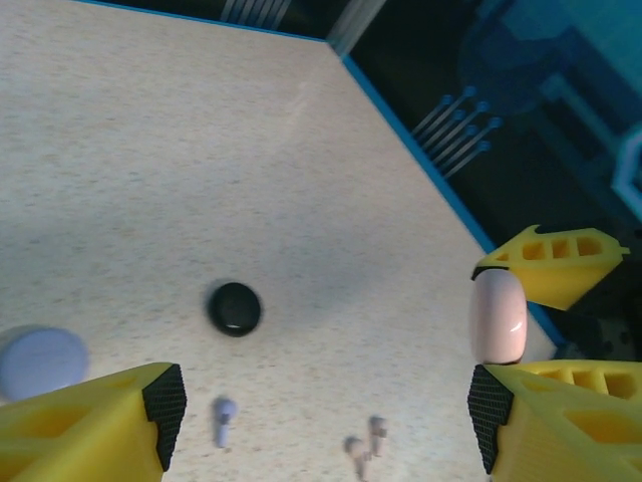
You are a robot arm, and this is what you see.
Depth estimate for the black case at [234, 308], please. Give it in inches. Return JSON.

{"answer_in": 13.3}

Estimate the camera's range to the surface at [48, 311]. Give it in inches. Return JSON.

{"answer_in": 10.9}

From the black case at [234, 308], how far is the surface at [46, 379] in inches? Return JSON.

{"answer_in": 5.5}

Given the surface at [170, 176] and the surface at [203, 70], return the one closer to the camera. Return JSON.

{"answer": "surface at [170, 176]"}

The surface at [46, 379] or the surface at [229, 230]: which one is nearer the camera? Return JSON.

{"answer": "surface at [46, 379]"}

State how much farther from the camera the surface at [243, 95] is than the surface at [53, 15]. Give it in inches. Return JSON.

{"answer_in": 4.4}

